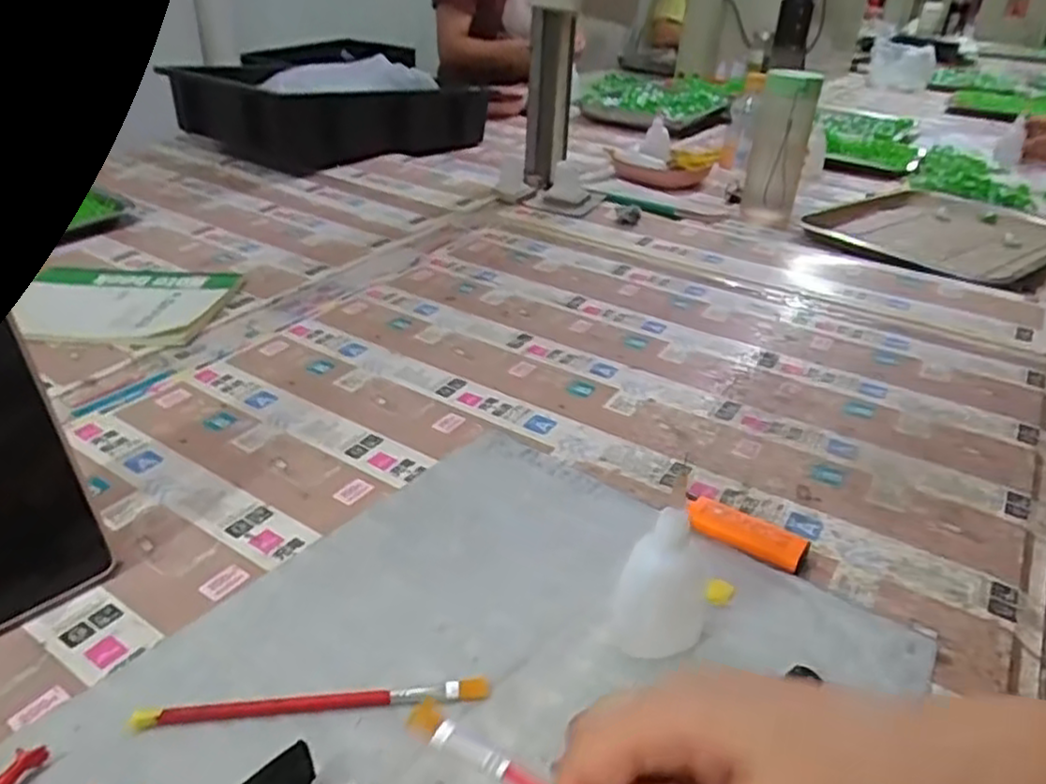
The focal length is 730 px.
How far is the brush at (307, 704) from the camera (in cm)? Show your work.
Opposite edges: (128, 721), (489, 687)
Physical size across the line of sight ≈ 16.4 cm
Size in the image = √((489 − 128)² + (721 − 687)²) = 363 px
Distance from the camera = focal length × physical size ÷ size in the image = 730 × 16.4 ÷ 363 = 33.0 cm
